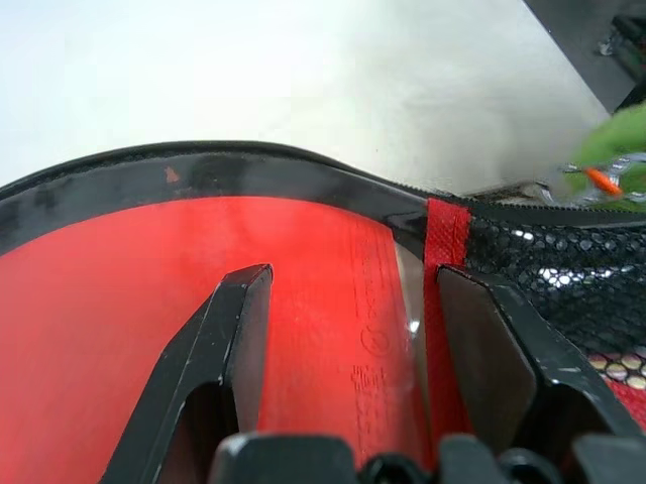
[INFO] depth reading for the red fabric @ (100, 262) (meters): 0.11
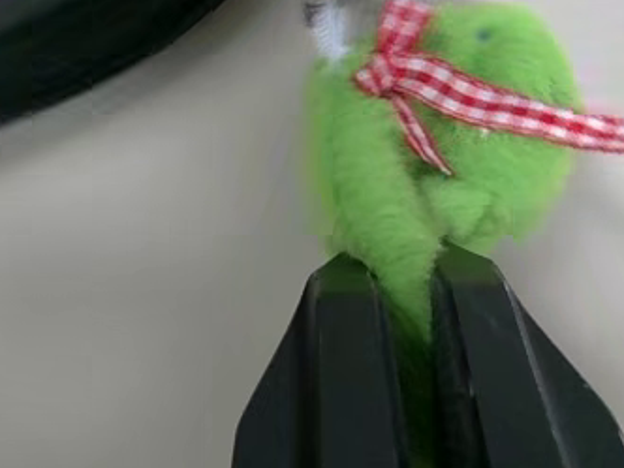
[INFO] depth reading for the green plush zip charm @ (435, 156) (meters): 0.10
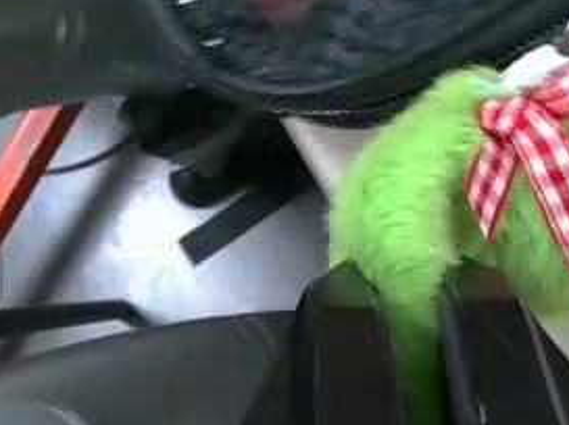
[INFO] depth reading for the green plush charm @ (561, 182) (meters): 0.09
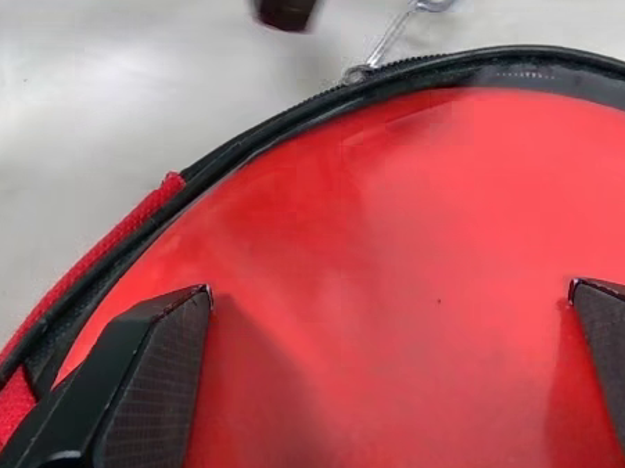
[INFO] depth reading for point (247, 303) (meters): 0.11
